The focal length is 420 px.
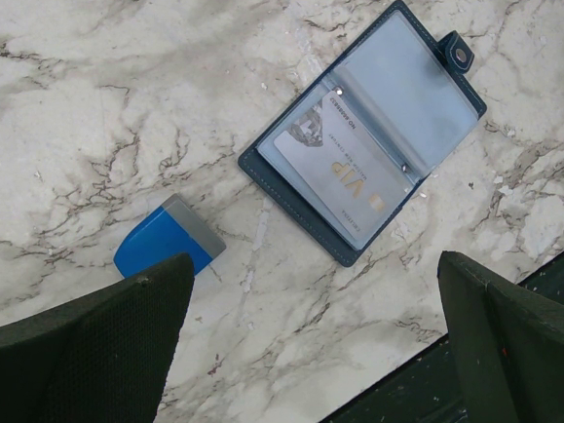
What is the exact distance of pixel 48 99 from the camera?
9.83 inches

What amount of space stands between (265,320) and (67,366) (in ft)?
0.666

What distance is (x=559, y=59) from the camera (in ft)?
1.015

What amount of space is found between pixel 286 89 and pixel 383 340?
0.613 feet

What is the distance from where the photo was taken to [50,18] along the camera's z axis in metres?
0.247

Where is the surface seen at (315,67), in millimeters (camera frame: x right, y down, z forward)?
(22, -94, 275)

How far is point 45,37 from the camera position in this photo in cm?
24.7

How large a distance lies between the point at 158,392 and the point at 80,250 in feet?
0.521

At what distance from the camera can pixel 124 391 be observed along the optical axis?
105 millimetres

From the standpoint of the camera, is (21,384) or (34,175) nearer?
(21,384)

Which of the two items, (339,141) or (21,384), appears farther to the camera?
(339,141)

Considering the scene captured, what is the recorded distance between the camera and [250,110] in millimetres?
270

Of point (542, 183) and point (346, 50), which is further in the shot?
point (542, 183)

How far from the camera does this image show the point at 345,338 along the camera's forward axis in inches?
11.49

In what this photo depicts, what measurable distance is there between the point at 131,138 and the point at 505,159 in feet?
0.864

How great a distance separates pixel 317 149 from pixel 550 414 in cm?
21.3

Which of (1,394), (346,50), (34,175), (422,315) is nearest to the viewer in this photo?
(1,394)

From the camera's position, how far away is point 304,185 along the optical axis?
0.877 feet

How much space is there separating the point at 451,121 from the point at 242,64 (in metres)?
0.145

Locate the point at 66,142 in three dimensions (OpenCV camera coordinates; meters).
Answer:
(-0.120, -0.039, 0.253)

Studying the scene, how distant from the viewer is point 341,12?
10.84 inches

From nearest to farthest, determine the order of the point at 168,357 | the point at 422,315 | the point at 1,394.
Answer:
the point at 1,394 < the point at 168,357 < the point at 422,315

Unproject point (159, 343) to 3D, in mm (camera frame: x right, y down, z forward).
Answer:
(-34, 37, 124)
